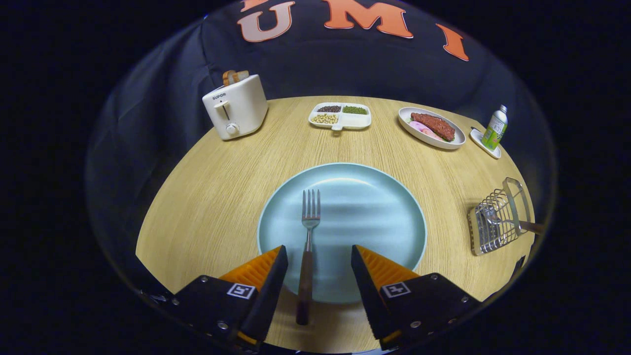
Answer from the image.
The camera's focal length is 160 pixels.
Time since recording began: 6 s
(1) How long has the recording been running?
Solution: It has been running for 6 seconds.
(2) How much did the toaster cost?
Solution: I can't tell the toaster's price from the photo.
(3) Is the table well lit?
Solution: Yes, the table is evenly and clearly lit, while the edges of the image are black.
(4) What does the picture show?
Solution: A gripper reaches over a wooden table set with a fork on a light blue plate, a white toaster, dishes of food, a bottle and a wire rack.
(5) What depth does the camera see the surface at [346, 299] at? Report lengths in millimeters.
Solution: 122
